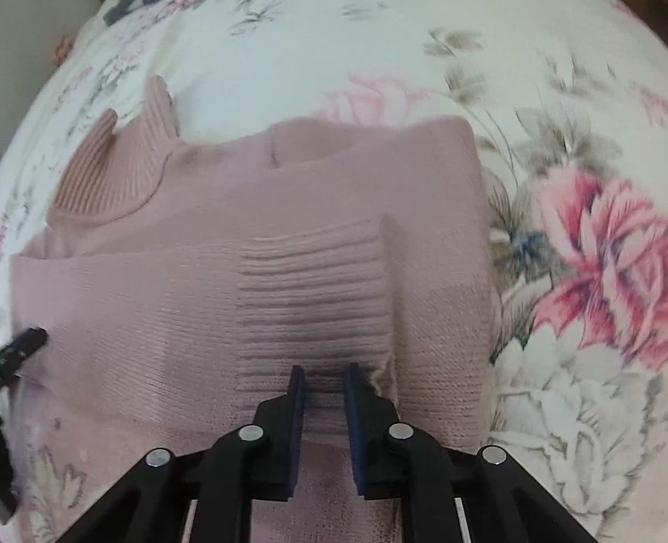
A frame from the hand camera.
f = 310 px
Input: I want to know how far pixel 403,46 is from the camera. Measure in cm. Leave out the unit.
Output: 17.5
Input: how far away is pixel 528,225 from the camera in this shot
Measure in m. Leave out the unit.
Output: 0.121
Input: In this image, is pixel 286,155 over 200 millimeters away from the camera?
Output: no
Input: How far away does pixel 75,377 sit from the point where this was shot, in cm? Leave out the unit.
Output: 16.3
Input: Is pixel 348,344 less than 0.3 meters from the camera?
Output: yes
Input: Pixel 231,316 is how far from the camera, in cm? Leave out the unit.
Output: 13.7
